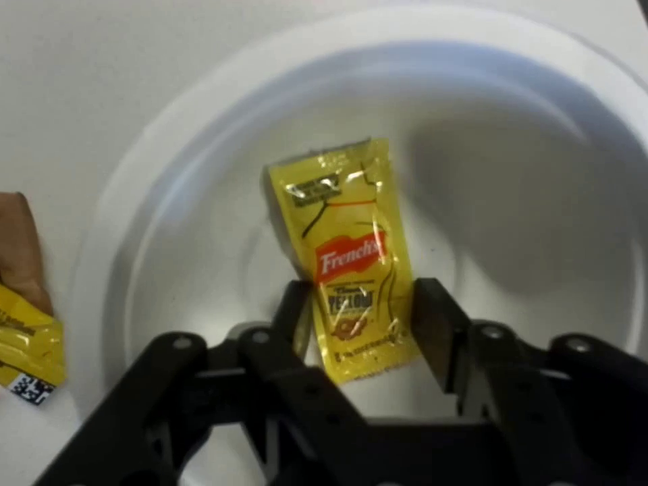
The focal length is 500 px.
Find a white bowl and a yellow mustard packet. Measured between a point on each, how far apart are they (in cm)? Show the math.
White bowl: pixel (544, 160), depth ~ 16.7 cm
Yellow mustard packet: pixel (334, 187), depth ~ 15.7 cm
Offset in the image plane ~ 7.3 cm
Depth offset = 16.7 - 15.7 = 1.0 cm
Straight-line distance = sqrt(offset in the image plane**2 + depth offset**2) = sqrt(7.3**2 + 1.0**2) = 7.4 cm
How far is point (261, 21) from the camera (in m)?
0.148
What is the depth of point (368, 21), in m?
0.152
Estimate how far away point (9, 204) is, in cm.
13.8
